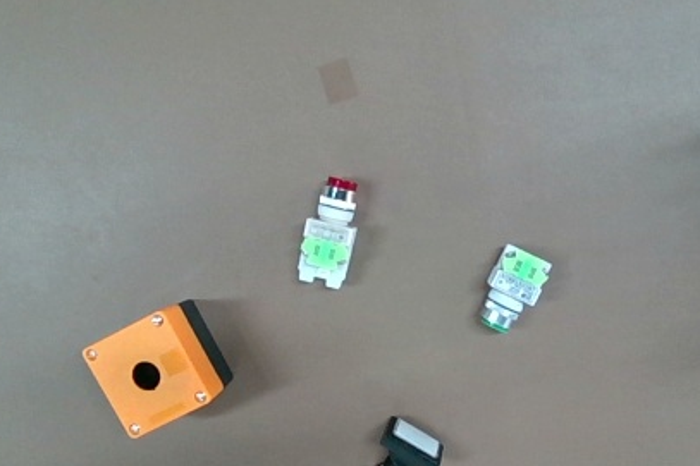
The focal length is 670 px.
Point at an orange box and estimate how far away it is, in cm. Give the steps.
Location: (159, 368)
Edges: (107, 396), (214, 341)
Apparent span = sqrt((214 - 107)**2 + (396 - 341)**2) = 120 px
Actual span ~ 9.0 cm
Depth = focal length * actual span / apparent span = 670 * 9.0 / 120 = 50.2 cm
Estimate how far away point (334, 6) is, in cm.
50.2
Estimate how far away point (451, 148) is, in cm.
51.6
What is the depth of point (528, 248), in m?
0.527
